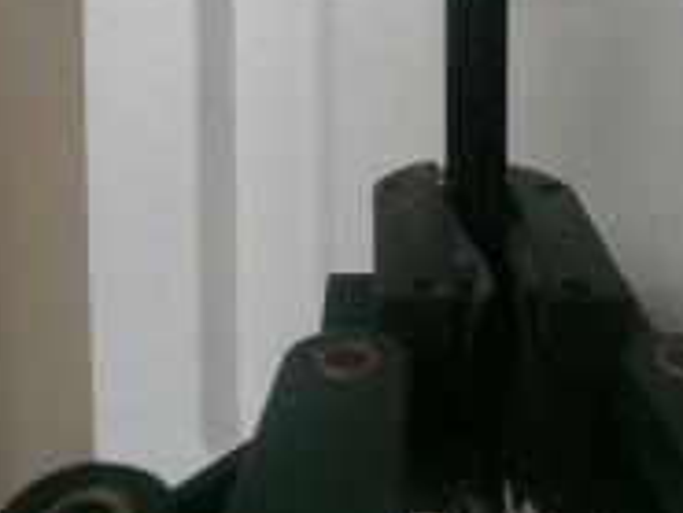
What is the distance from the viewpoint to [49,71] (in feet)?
1.009

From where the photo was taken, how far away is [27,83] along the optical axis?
29.9 centimetres

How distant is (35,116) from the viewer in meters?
0.300

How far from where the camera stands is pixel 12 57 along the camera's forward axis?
0.966 ft

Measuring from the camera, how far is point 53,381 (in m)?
0.296

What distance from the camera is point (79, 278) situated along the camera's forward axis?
310mm

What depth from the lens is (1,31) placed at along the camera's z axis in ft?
0.957
